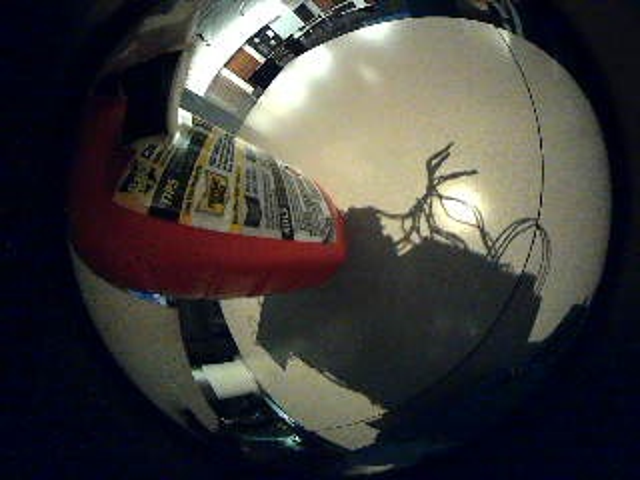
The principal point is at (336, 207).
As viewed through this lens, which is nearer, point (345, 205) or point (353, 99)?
point (345, 205)

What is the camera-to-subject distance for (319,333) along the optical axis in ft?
0.360

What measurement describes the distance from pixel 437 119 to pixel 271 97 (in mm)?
609

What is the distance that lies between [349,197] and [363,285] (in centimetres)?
7.9

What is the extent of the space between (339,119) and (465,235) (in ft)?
0.670

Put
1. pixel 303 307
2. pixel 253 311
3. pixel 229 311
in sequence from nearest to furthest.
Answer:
1. pixel 303 307
2. pixel 253 311
3. pixel 229 311

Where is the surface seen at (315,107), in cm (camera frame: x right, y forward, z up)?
(-4.7, 25.4, 18.2)

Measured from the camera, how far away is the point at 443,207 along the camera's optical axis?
0.092 m

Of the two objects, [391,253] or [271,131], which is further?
[271,131]

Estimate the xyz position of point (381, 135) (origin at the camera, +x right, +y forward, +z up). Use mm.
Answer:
(44, 147, 71)

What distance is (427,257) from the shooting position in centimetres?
8.7

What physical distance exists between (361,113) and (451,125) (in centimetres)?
11.3

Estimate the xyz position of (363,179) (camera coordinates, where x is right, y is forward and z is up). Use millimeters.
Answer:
(22, 141, 22)

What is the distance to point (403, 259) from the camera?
9.6 cm

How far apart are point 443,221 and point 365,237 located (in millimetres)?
60

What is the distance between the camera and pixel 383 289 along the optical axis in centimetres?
9.6

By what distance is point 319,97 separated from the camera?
0.262 m

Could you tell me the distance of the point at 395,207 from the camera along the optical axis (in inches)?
4.45

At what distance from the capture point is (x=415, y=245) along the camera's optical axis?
0.095 metres

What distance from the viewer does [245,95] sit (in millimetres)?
2528

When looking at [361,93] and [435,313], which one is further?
[361,93]

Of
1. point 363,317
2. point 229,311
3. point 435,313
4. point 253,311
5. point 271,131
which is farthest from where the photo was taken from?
point 271,131

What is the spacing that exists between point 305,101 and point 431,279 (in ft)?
1.214
